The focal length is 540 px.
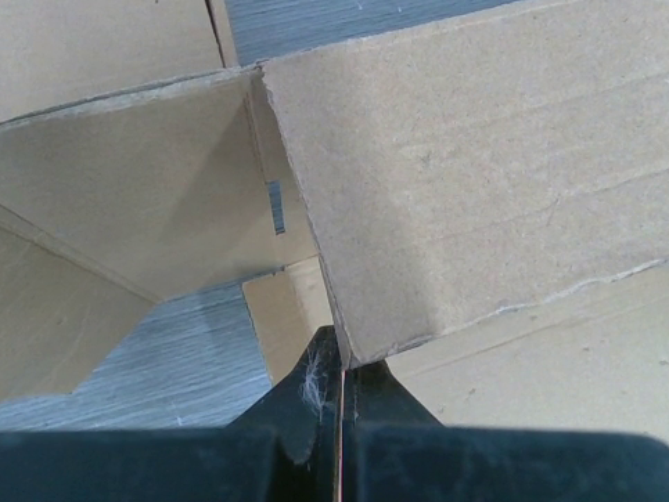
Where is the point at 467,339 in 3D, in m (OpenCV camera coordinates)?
(0.072, 0.048, 0.289)

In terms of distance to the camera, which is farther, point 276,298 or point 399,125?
point 276,298

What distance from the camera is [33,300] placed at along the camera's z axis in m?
0.16

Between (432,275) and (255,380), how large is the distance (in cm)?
19.5

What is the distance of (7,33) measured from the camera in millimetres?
203

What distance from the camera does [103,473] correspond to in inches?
1.31

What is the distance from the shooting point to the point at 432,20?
0.947 feet

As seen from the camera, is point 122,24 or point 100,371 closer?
point 122,24

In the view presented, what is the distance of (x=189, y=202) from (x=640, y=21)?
0.12m

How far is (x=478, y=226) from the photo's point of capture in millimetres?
101

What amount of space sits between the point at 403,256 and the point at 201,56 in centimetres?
15.0

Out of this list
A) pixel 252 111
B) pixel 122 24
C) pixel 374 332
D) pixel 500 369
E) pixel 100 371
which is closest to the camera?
pixel 374 332

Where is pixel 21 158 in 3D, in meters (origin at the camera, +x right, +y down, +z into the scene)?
(-0.062, -0.018, 0.109)

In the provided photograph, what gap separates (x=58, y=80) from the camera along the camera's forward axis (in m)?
0.20

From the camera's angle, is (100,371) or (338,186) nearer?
(338,186)

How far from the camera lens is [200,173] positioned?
5.46 inches

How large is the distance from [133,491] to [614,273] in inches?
3.76

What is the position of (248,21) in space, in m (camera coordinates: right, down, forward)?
(-0.043, -0.115, 0.276)

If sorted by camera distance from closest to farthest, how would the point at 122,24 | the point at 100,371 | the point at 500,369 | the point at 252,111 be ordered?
the point at 252,111 → the point at 122,24 → the point at 100,371 → the point at 500,369

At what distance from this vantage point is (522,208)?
0.338 ft

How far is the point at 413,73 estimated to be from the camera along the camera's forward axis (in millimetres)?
107
